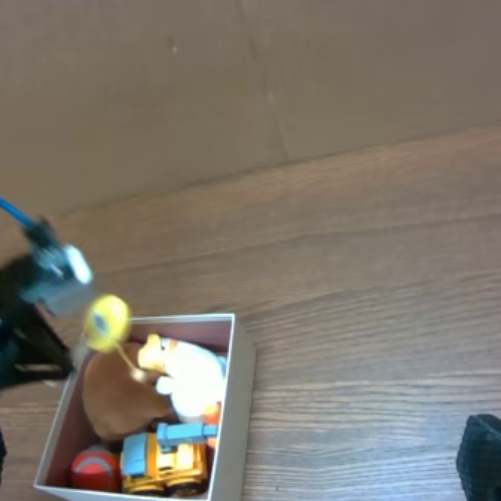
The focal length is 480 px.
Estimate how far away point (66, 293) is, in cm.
37.0
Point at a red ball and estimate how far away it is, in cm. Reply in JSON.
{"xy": [94, 474], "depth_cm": 50.3}
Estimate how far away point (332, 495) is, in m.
0.471
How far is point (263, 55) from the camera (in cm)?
62.8
